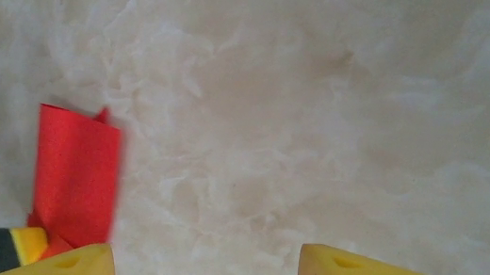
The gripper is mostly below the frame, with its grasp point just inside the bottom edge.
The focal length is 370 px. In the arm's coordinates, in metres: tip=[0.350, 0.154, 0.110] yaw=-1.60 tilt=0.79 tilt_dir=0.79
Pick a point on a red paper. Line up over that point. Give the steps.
Red paper: pixel (79, 146)
Going straight down, the gripper lands at: (332, 207)
Error right in the picture ≈ -0.184 m
Error up in the picture ≈ 0.029 m
Picture right, in the arm's axes = (cos(yaw), sin(yaw)) = (cos(-1.60), sin(-1.60)) = (-0.029, -1.000)
Picture up, in the arm's axes = (-sin(yaw), cos(yaw)) = (1.000, -0.029)
Move = error right × picture right + error up × picture up = -0.184 × (-0.029, -1.000) + 0.029 × (1.000, -0.029) = (0.034, 0.183) m
Target = tip + move = (0.350, 0.154) + (0.034, 0.183) = (0.384, 0.337) m
Length of the move = √(0.034² + 0.183²) = 0.186 m
Lined up to begin with (within 0.02 m)? 0.186 ≥ 0.02, so no
